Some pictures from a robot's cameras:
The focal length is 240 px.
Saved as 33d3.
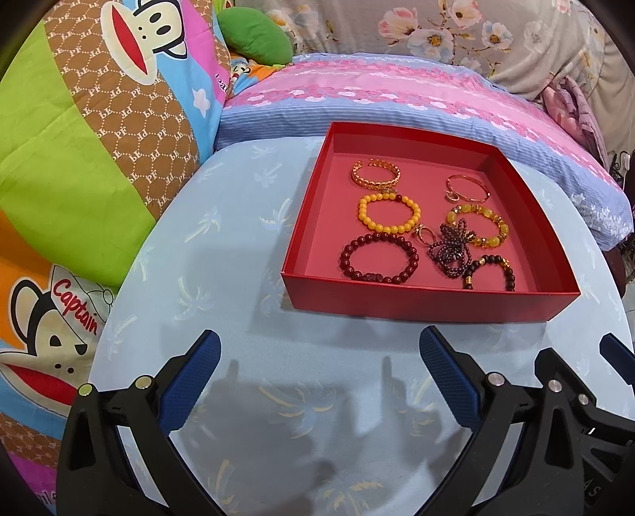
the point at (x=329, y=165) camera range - 282 millimetres
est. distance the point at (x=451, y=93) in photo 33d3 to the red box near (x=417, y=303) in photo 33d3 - 654 millimetres
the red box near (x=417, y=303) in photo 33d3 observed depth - 144 millimetres
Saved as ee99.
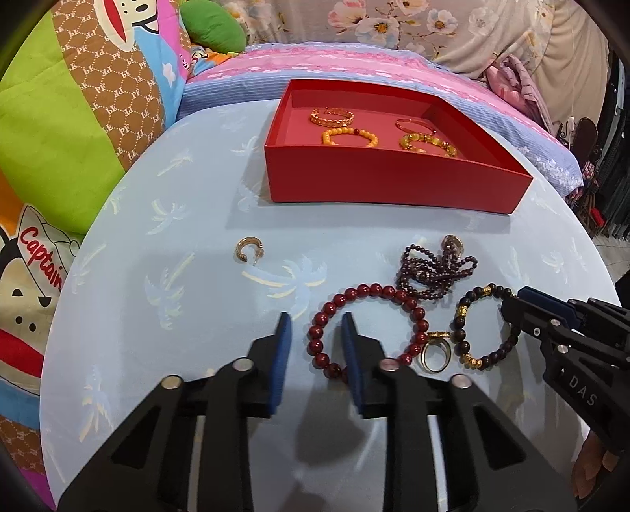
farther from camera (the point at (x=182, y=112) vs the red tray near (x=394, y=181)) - the point at (x=182, y=112)
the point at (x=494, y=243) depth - 166 millimetres
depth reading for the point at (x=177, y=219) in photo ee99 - 172 millimetres
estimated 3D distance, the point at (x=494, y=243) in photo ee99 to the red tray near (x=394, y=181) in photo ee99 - 105 millimetres
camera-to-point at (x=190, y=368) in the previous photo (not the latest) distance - 74 millimetres
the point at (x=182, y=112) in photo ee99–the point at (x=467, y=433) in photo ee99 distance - 584 millimetres
